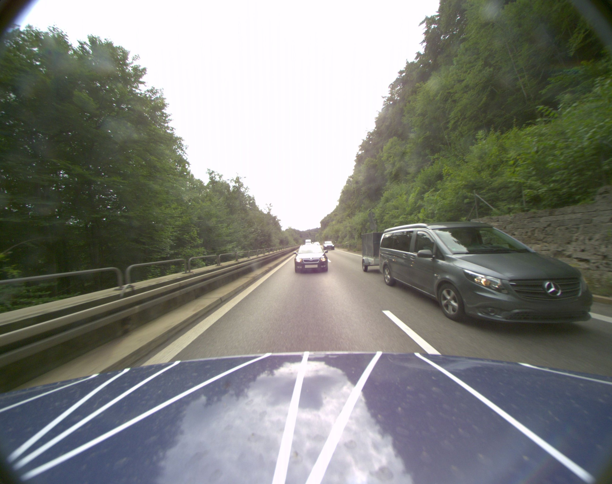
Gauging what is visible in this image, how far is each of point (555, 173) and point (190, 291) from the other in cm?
1207

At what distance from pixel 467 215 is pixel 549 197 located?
3871mm

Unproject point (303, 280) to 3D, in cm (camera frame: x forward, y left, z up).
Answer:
(969, 18, -161)

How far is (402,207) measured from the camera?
17427mm

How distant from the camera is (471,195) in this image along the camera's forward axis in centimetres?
1047

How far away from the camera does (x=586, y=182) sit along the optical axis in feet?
20.5

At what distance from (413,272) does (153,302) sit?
587 centimetres

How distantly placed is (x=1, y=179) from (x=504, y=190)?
94.3 ft

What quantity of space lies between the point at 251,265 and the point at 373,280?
616 cm

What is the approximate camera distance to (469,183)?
10.8 meters

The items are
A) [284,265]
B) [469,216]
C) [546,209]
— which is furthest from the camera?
[284,265]

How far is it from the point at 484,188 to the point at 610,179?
4210 millimetres

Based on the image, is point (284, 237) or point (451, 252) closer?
point (451, 252)

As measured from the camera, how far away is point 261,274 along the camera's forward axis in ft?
36.5

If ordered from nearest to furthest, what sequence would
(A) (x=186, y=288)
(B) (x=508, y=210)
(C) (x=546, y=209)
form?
(A) (x=186, y=288), (C) (x=546, y=209), (B) (x=508, y=210)

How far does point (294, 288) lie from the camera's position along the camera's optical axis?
8.02m

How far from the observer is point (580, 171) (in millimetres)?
6614

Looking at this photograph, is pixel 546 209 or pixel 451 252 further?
pixel 546 209

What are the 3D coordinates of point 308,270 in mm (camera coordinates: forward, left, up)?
(12937, -52, -1569)

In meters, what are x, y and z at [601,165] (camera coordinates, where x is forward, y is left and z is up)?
(6.18, -8.46, 2.27)

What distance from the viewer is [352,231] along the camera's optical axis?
38308mm

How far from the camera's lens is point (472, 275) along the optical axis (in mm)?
5212

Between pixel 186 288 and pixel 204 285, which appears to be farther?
pixel 204 285
